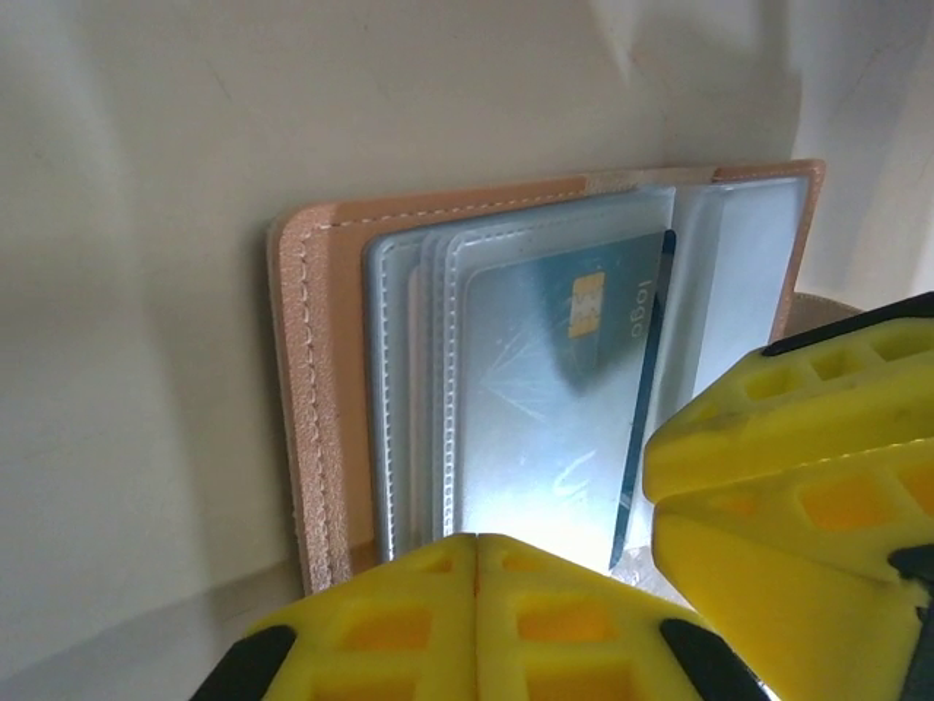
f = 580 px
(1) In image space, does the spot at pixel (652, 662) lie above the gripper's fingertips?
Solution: No.
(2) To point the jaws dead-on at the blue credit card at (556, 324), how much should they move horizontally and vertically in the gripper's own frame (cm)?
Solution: Right 1.3 cm, up 3.4 cm.
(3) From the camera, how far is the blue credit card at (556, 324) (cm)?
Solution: 9.6 cm.
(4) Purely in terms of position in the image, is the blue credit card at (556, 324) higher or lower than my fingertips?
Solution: Higher.
